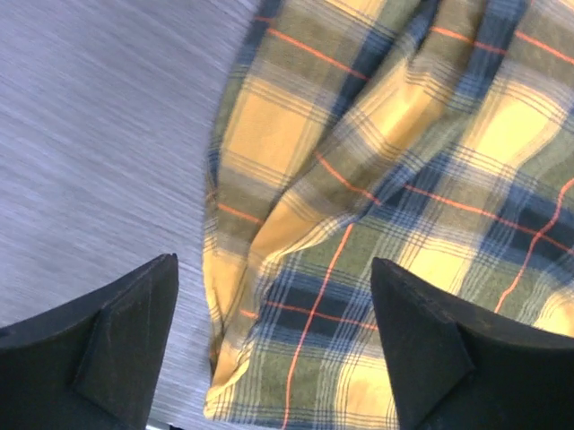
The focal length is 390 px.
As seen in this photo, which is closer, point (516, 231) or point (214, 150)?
point (214, 150)

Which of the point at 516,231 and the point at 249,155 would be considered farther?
the point at 516,231

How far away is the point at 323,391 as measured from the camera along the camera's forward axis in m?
0.280

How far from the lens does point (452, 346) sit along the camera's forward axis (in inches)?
3.16

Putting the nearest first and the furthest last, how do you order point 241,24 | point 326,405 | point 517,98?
point 241,24, point 517,98, point 326,405

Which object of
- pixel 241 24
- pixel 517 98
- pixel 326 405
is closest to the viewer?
pixel 241 24

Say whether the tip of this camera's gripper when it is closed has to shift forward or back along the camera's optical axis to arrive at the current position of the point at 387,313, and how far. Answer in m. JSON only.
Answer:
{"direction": "back", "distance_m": 0.024}

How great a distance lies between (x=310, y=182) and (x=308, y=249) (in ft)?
0.142

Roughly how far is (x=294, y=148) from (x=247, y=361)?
144mm

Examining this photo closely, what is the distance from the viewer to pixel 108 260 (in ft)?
0.757

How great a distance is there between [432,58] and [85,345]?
220 mm

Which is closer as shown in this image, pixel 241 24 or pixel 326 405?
pixel 241 24

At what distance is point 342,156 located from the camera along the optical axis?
0.227m

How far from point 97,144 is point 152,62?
5.4 cm

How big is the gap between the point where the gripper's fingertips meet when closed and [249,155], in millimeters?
91

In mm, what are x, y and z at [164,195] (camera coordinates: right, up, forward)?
(-71, 11, 224)

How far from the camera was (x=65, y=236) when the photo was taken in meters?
0.222

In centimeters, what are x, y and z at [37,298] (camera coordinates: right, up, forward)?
(-15.3, -5.1, 23.1)

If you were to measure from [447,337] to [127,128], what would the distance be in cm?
19.0

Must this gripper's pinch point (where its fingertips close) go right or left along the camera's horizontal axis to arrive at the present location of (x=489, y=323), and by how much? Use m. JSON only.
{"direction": "right", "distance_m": 0.047}

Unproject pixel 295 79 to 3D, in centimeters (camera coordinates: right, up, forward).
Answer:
(0.5, 7.5, 21.3)

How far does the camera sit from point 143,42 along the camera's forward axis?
0.197m

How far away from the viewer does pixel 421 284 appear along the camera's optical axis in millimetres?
110

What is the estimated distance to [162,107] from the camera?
8.20 inches

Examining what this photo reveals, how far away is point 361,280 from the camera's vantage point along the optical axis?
257mm

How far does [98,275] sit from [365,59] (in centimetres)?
20.1

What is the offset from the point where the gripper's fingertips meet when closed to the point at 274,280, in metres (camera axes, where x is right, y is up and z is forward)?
(-0.002, -0.023, 0.096)
